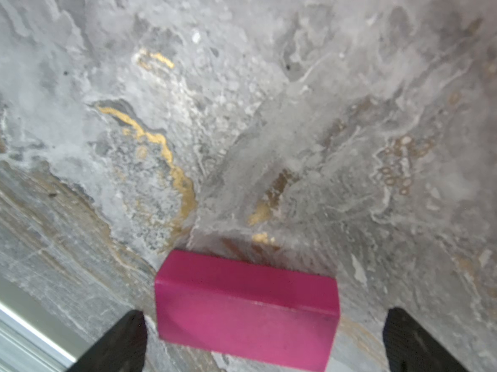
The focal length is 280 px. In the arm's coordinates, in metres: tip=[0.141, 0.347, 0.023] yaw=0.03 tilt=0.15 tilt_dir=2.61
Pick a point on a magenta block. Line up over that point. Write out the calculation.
Magenta block: at (245, 310)
Spot straight below the gripper: (269, 327)
Error right in the image ≈ -0.007 m
Error up in the image ≈ 0.010 m
Image right, in the arm's axes = (cos(yaw), sin(yaw)) = (cos(0.03), sin(0.03)) = (1.000, 0.030)
Image up, in the arm's axes = (-sin(yaw), cos(yaw)) = (-0.030, 1.000)
Move = error right × image right + error up × image up = -0.007 × (1.000, 0.030) + 0.010 × (-0.030, 1.000) = (-0.007, 0.010) m
Goal = tip + move = (0.141, 0.347) + (-0.007, 0.010) = (0.134, 0.357) m
Length of the move = √((-0.007)² + 0.010²) = 0.012 m
Lined up already (within 0.02 m)? 0.012 < 0.02, so yes
